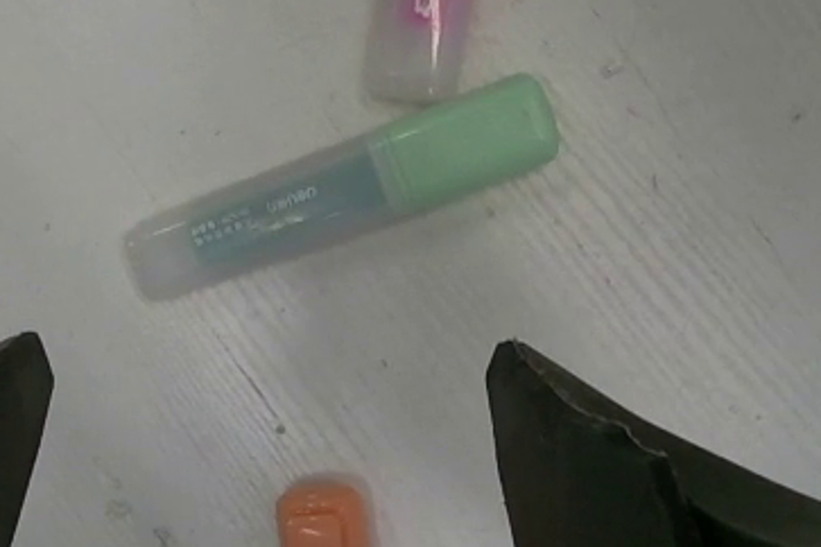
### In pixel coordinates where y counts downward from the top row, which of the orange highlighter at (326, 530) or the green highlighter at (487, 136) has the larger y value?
the orange highlighter

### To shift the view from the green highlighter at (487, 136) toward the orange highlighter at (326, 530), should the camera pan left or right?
left

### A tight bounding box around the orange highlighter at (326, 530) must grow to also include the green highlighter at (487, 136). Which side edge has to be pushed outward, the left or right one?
right

